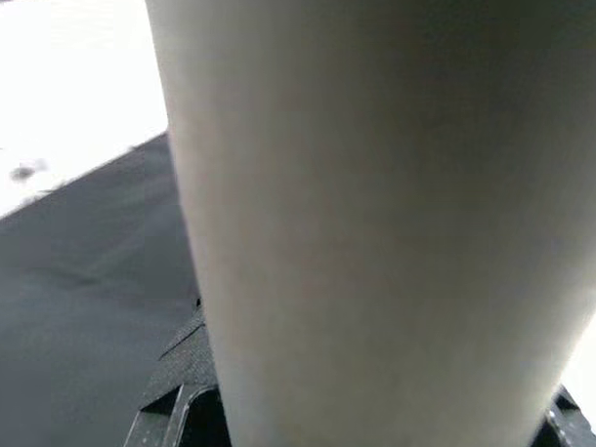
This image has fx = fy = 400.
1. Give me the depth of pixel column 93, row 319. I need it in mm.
about 260 mm
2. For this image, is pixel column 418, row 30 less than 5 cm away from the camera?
yes
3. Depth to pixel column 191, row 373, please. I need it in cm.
about 6.6 cm
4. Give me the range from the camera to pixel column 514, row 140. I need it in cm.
about 3.8 cm
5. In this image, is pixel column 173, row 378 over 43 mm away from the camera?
yes
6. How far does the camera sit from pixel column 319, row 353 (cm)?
about 5.1 cm
